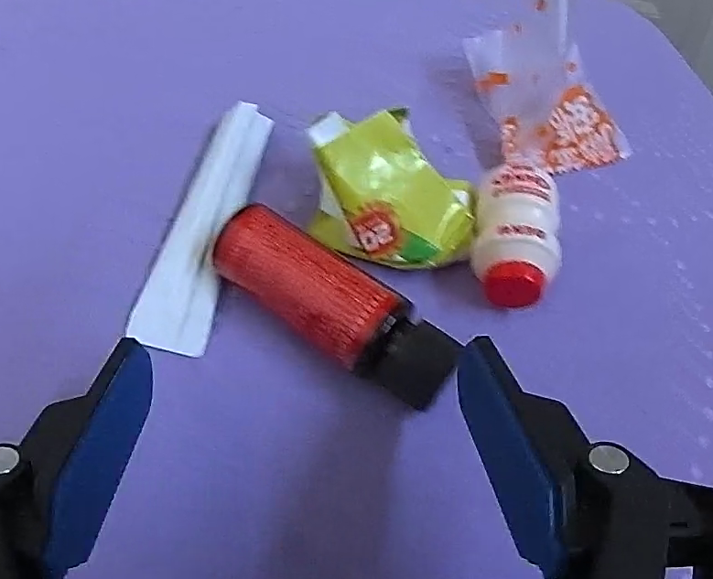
The camera depth at the spot at pixel 309,68 is 22.4cm.
When the spot at pixel 219,378 and the spot at pixel 4,76 are compared by distance to the camera, the closer is the spot at pixel 219,378.
The spot at pixel 309,68 and the spot at pixel 314,180 are 6.8cm apart.
The spot at pixel 4,76 and the spot at pixel 219,378 sit about 19.9cm from each other.
